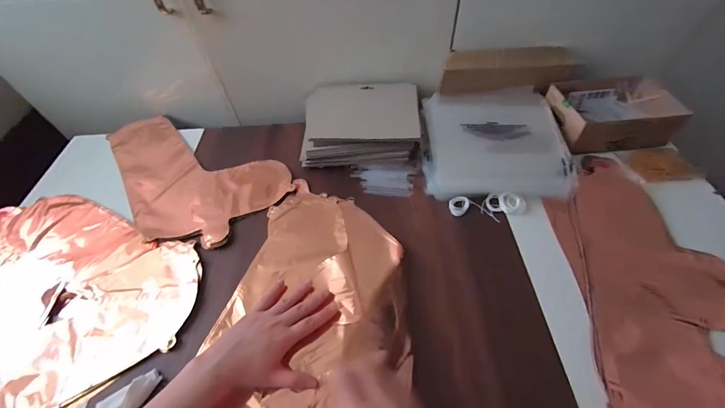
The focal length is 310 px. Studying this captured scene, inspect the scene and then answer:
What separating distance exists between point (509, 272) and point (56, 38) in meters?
1.14

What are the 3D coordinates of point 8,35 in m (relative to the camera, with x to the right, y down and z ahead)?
(-0.803, -0.382, 0.709)

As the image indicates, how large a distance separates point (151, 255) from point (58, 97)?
0.68 meters

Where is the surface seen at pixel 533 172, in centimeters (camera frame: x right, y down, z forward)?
(27.6, -5.1, 50.5)

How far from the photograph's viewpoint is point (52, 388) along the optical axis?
14.85 inches

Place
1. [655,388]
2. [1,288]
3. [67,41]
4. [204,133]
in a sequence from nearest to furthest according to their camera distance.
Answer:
[655,388], [1,288], [204,133], [67,41]

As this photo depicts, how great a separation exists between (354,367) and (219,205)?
37.9cm

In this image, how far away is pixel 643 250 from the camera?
0.46m

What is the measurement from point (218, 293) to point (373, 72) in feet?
1.64

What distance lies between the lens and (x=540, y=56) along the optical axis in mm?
570

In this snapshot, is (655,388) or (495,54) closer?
(655,388)

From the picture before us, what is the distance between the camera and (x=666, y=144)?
55.1cm

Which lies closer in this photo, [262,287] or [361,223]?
[262,287]

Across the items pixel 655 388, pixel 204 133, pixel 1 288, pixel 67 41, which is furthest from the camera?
pixel 67 41

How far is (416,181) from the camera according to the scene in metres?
0.55

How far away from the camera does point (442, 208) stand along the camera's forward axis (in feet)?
1.68

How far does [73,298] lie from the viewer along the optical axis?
45.0cm

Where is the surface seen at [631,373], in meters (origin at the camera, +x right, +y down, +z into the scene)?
(0.313, 0.198, 0.365)

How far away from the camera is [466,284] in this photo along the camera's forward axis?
43.6 cm

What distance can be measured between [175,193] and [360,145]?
34.1cm

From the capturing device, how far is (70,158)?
0.65 m

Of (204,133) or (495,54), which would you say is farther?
(204,133)

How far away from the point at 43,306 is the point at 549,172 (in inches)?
30.26
